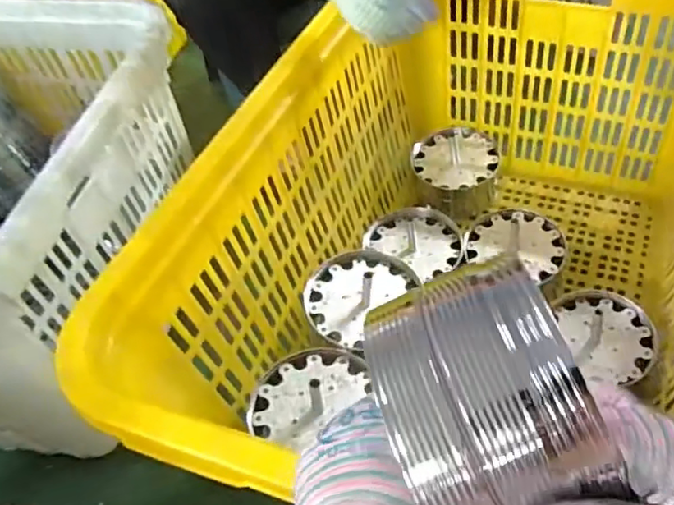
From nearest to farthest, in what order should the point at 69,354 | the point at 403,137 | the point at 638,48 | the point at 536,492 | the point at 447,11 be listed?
the point at 536,492
the point at 69,354
the point at 638,48
the point at 447,11
the point at 403,137

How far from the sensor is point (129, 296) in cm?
56.1

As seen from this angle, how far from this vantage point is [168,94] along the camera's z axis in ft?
2.959

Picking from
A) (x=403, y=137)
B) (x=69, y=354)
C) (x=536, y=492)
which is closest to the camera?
(x=536, y=492)

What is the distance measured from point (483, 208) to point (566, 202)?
0.157m

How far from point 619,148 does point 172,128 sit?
0.750 m

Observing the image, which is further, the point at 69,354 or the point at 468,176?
the point at 468,176

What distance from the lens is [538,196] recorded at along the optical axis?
107.1 cm

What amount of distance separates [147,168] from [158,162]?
0.028 m

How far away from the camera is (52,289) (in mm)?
719

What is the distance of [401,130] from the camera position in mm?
1053

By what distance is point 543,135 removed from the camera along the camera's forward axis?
105.1 centimetres

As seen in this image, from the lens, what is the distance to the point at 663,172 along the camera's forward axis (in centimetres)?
96.4

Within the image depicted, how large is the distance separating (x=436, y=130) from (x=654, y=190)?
419 mm

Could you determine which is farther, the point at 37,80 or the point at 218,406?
the point at 37,80

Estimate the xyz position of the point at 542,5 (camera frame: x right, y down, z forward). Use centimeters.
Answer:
(32.2, -38.6, 88.5)

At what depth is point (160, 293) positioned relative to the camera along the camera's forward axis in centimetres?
59.2

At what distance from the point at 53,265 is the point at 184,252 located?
0.649ft

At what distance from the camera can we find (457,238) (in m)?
0.936

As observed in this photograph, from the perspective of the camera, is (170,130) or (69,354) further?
(170,130)

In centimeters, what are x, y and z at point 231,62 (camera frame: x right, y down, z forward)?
(-16.6, -31.0, 100.9)

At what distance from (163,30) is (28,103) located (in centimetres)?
33.6

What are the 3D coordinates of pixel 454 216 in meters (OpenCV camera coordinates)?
(0.220, -0.067, 1.064)
